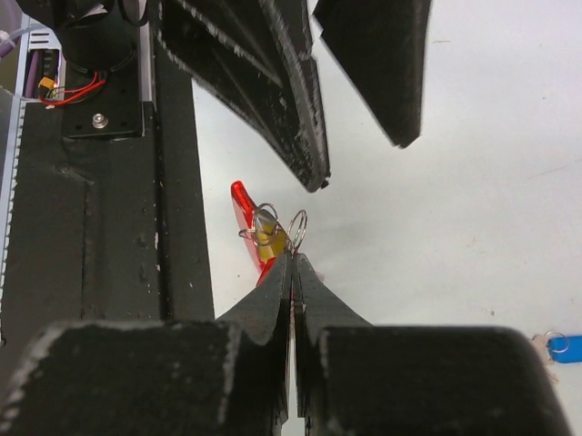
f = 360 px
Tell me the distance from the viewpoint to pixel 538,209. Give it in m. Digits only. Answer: 0.372
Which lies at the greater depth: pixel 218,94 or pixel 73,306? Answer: pixel 73,306
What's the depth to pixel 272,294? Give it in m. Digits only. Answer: 0.098
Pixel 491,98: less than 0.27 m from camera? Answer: No
